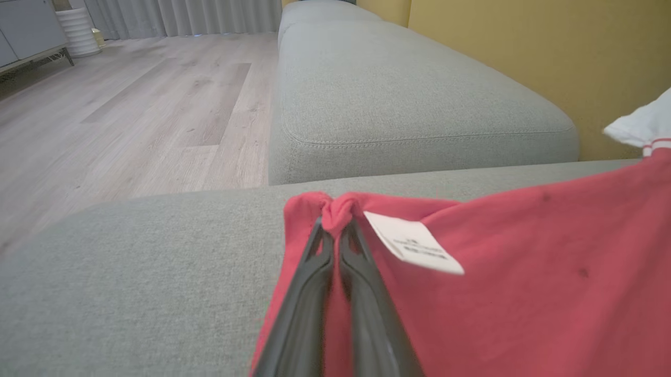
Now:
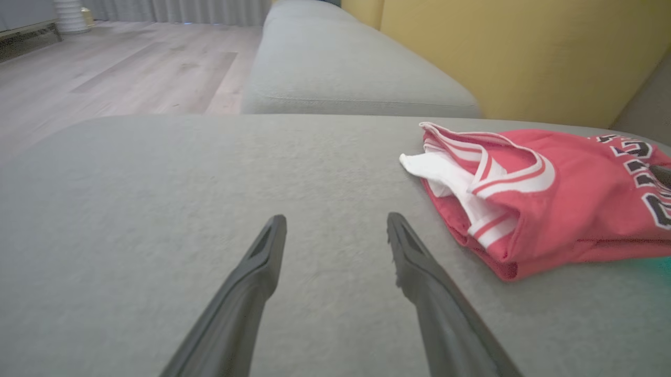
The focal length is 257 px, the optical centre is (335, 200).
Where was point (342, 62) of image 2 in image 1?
[395, 81]
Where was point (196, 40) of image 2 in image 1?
[207, 52]
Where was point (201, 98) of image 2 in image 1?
[217, 119]
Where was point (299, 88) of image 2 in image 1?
[348, 127]
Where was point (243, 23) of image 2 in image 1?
[253, 30]
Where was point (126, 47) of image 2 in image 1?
[137, 67]
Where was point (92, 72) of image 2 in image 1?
[103, 98]
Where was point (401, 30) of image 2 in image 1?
[439, 27]
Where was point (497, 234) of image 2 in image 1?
out of view
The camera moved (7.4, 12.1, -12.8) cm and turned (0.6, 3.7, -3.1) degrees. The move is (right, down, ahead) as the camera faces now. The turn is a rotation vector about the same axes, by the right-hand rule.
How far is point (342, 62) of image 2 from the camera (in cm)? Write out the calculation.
Match in image 1: (395, 81)
Lens distortion: small
With the camera's turn undone = (395, 81) rotated by (-0.6, -3.7, 3.1) degrees = (384, 89)
Disparity in x = 384 - 342 = 42 px
Pixels from centre = 384 - 335 = 49 px
Depth = (focal length * move right - pixels from centre * move ahead) / disparity = (257 * 7.4 - 49 * (-12.8)) / 42 = (1901.8 - (-627.2)) / 42 = 2529 / 42 = 60.2 cm
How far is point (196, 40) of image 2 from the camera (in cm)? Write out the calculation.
Match in image 1: (207, 52)
Lens distortion: small
With the camera's turn undone = (207, 52) rotated by (-0.6, -3.7, 3.1) degrees = (195, 43)
Disparity in y = 43 - 40 = 3 px, too small to triangulate
Estimated depth ~ 224.8 cm
